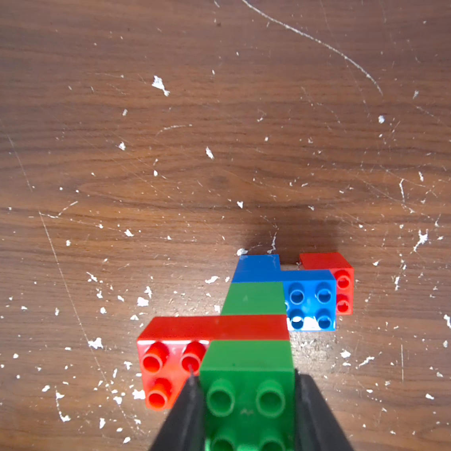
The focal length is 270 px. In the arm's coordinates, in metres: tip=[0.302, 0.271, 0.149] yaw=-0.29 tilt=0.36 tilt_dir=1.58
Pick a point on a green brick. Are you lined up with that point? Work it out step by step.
Green brick: at (251, 297)
Going straight down, the gripper lands at: (243, 394)
Gap right in the image ≈ 0.000 m
Gap up in the image ≈ 0.019 m
Image right, in the arm's axes = (cos(yaw), sin(yaw)) = (cos(-0.29), sin(-0.29)) = (0.958, -0.286)
Image up, in the arm's axes = (-sin(yaw), cos(yaw)) = (0.286, 0.958)
Move = gap right × image right + gap up × image up = 0.000 × (0.958, -0.286) + 0.019 × (0.286, 0.958) = (0.005, 0.018) m
Target = tip + move = (0.302, 0.271) + (0.005, 0.018) = (0.307, 0.289) m
Length of the move = √(0.005² + 0.018²) = 0.019 m
Lined up (within 0.02 m)? 0.019 < 0.02, so yes
